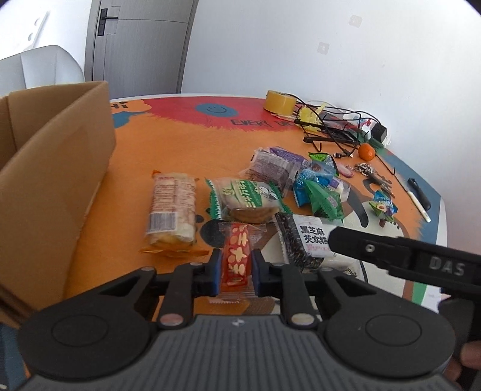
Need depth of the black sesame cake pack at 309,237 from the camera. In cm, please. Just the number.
17.5

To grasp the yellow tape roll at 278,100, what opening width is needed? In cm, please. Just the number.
7.6

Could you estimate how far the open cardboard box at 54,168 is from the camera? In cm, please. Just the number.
9.8

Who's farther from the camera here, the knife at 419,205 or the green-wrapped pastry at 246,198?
knife

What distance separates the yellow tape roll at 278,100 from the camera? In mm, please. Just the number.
515

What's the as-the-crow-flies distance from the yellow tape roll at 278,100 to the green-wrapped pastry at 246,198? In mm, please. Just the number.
404

